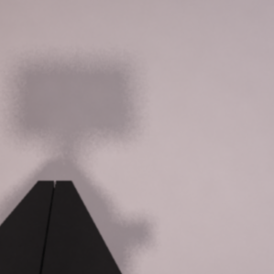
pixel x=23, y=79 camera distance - 24cm
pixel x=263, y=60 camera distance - 30cm
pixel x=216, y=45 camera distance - 30cm
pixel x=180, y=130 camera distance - 25cm
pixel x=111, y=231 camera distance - 20cm
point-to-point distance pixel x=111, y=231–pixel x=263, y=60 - 20cm
